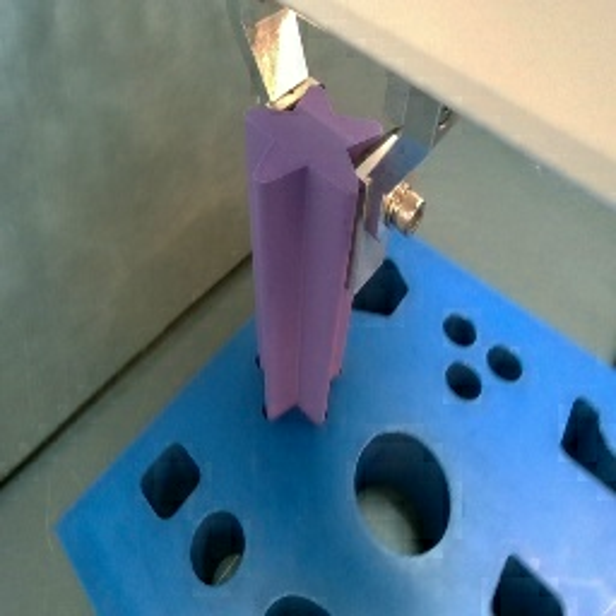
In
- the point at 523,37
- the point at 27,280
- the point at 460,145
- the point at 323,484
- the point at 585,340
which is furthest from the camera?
the point at 460,145

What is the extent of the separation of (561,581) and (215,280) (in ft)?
0.805

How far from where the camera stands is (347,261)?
124 millimetres

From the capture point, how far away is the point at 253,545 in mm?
158

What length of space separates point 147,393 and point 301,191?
0.609 feet

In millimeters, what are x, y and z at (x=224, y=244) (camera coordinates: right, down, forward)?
(-60, -40, 300)

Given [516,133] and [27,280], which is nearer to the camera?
[516,133]

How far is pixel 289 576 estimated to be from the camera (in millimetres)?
152

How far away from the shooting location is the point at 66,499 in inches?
8.56

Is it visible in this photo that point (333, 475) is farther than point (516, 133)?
Yes

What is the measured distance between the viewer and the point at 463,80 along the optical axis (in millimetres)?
67

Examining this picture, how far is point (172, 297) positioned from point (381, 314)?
15.3 centimetres

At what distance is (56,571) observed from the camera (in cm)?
19.8

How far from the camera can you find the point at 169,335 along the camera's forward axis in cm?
27.9

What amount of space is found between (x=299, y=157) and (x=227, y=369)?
114mm

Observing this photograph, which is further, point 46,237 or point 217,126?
point 217,126

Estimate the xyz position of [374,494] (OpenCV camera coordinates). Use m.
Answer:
(0.042, 0.078, 0.214)

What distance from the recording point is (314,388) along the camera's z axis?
171mm

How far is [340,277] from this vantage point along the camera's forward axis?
126 mm

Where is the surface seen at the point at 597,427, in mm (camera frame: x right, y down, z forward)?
(150, 44, 188)

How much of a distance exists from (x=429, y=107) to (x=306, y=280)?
0.194 feet

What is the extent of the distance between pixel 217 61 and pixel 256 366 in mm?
202

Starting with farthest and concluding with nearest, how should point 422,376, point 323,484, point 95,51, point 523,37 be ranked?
point 95,51 > point 422,376 > point 323,484 > point 523,37
